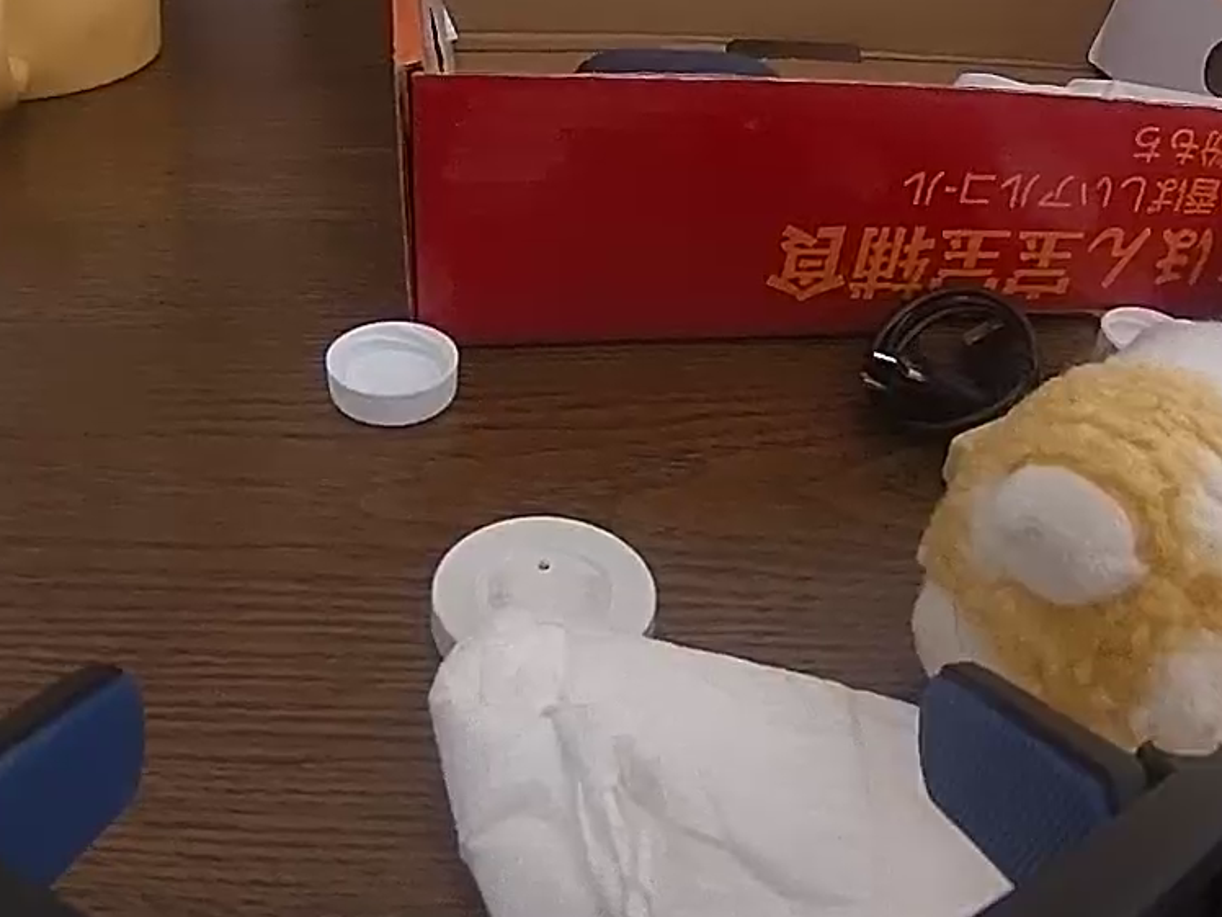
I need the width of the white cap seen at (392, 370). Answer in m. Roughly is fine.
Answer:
0.03 meters
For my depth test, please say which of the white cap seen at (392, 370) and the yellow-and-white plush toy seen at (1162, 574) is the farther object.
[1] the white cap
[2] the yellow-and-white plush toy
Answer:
1
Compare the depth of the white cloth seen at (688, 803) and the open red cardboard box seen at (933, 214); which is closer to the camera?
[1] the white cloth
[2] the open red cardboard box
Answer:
1
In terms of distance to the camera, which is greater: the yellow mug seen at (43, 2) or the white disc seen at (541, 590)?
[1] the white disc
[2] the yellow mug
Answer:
2
